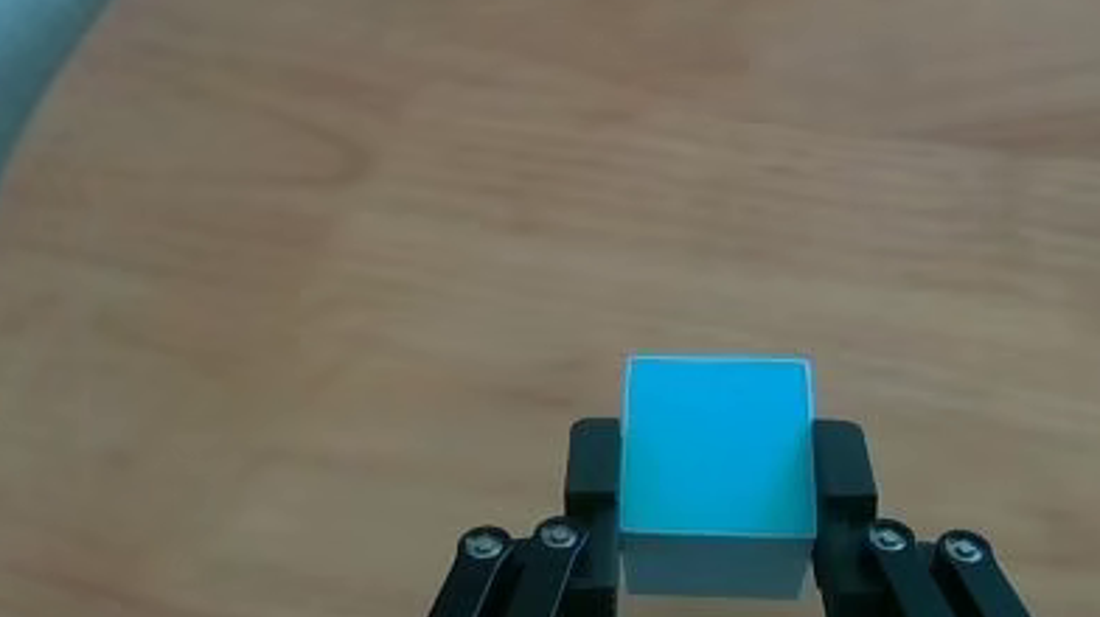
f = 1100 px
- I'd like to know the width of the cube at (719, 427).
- 2.8 centimetres
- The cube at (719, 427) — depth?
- 17.0 centimetres
